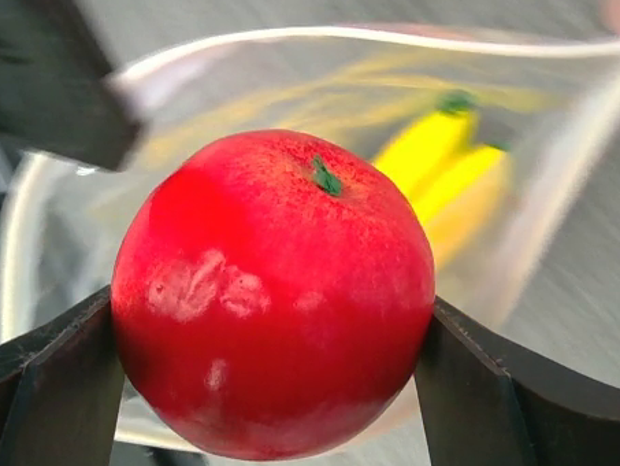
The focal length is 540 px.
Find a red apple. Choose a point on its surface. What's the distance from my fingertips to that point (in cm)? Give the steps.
Where the fingertips would meet: at (272, 301), depth ≈ 14.9 cm
Red apple: at (273, 288), depth ≈ 9.9 cm
Ahead = object depth - fingertip depth = 9.9 - 14.9 = -5.0 cm
Right of the fingertips ≈ 0.1 cm
Down from the fingertips ≈ -0.8 cm
Straight-line distance = √(ahead² + right² + down²) = √((-5.0)² + 0.1² + (-0.8)²) = 5.1 cm
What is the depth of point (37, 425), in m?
0.09
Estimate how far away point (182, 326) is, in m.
0.10
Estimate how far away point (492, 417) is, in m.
0.09
